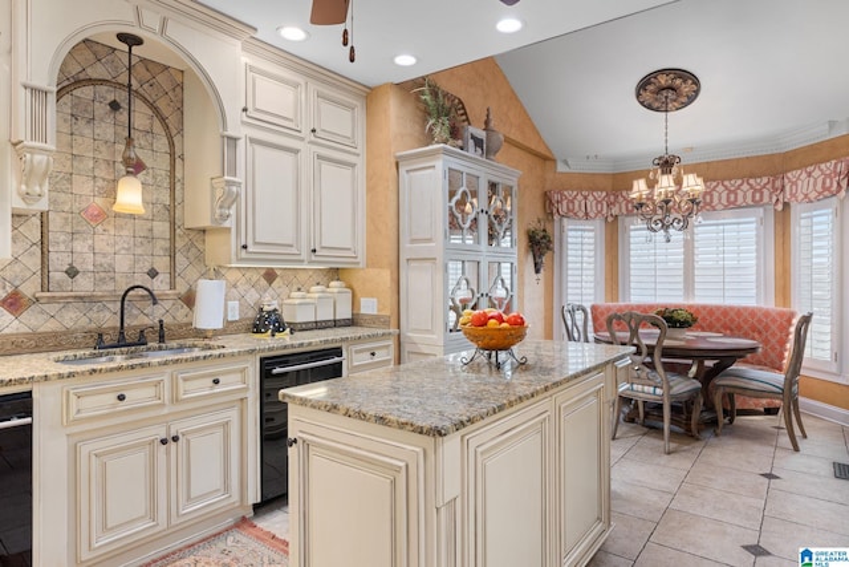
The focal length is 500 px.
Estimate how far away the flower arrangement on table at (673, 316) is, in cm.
446.1
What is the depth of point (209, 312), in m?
2.889
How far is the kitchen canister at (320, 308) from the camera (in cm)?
375.4
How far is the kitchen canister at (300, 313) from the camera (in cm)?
357.2
